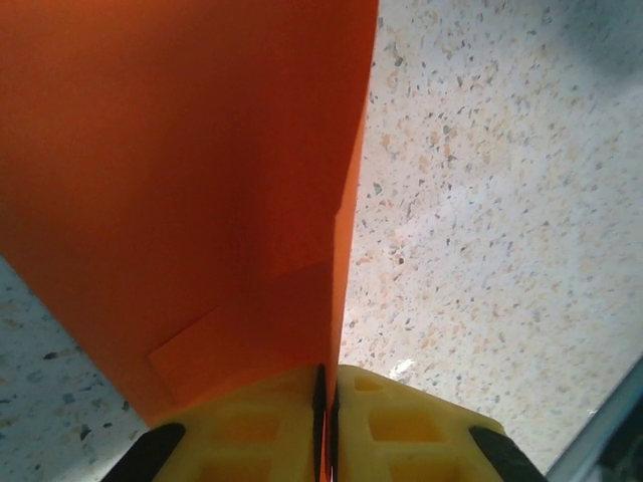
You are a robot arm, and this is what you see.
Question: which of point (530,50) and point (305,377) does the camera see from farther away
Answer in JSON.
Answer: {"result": "point (530,50)"}

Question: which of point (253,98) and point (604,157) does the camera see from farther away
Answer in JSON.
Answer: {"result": "point (604,157)"}

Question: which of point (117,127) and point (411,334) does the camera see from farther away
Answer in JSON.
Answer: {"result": "point (411,334)"}

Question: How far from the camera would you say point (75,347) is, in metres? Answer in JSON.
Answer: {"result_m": 0.080}

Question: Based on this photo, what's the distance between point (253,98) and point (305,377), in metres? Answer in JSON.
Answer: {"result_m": 0.063}

